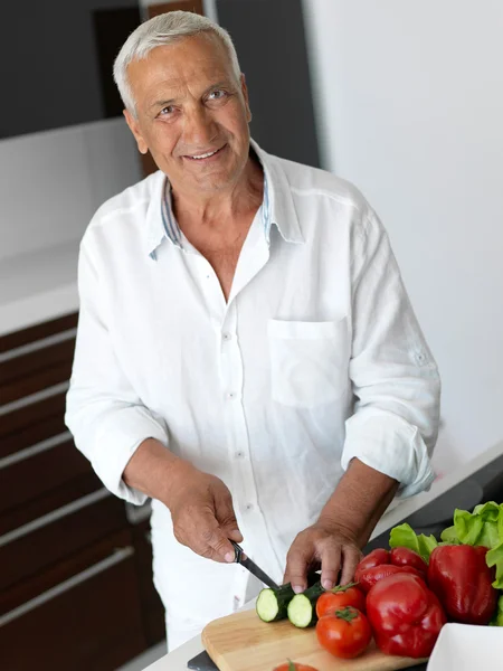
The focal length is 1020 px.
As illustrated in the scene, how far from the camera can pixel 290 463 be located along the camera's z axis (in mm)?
1612

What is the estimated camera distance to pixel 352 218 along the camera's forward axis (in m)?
1.56

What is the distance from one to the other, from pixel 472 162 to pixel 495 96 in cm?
20

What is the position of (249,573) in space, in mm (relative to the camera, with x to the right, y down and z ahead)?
(-3, 365, 1572)

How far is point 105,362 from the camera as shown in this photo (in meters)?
1.64

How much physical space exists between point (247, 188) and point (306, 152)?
66.1 inches

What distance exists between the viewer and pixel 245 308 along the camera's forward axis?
156 cm

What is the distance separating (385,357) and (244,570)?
0.40m

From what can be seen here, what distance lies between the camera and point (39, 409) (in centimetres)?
252

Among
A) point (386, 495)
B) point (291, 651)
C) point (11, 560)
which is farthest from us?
point (11, 560)

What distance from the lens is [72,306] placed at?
258cm

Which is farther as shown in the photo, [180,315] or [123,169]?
[123,169]

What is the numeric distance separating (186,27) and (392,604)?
0.85 m

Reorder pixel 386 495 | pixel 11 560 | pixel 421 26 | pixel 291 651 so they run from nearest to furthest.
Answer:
pixel 291 651
pixel 386 495
pixel 11 560
pixel 421 26

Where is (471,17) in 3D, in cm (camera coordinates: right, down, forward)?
(63, -91, 291)

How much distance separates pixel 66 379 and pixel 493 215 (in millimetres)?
1341

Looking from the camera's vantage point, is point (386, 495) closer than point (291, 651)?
No

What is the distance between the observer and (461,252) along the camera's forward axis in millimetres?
3119

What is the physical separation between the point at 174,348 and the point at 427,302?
178 centimetres

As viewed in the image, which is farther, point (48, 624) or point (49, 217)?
point (49, 217)

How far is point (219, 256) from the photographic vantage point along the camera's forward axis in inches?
63.3

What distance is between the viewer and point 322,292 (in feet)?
5.16

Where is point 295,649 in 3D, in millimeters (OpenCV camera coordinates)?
(46, 330, 1075)
